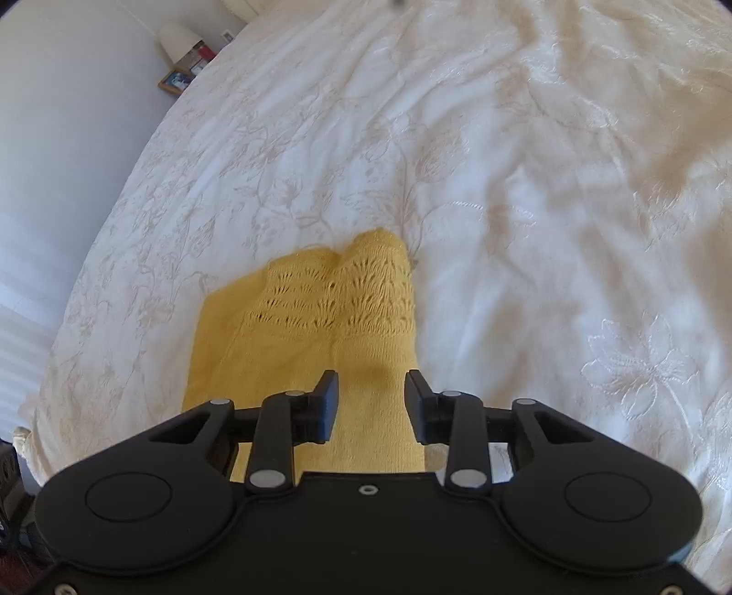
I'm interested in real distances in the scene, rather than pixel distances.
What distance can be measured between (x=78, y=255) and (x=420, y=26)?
1.501 m

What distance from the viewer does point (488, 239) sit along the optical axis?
0.715 feet

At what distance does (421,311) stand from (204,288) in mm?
261

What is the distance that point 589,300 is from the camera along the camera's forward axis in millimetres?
168

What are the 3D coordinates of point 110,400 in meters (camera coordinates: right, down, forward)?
(-0.378, 0.147, 0.377)

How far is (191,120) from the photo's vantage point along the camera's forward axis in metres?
0.670

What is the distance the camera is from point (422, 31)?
0.374 metres

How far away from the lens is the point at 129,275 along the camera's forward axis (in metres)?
0.481

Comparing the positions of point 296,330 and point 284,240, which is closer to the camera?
point 296,330

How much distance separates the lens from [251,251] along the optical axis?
0.335m

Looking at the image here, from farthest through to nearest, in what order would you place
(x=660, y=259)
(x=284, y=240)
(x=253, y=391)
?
(x=284, y=240) > (x=253, y=391) > (x=660, y=259)

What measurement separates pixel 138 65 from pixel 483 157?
76.84 inches

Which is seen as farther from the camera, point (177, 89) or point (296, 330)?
point (177, 89)

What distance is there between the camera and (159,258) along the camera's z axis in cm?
44.3

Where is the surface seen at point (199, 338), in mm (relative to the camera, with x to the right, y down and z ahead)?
(-155, 35, 284)

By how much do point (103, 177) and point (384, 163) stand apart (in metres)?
1.551

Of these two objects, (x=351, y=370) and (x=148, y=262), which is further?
(x=148, y=262)

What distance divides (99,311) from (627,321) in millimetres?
740

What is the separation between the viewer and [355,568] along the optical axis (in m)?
0.037

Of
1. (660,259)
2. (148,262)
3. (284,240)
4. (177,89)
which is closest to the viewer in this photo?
(660,259)

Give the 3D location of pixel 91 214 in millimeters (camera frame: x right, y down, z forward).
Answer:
(-1226, -377, 1101)

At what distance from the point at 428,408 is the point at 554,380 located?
0.100m

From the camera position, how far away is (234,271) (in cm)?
33.7
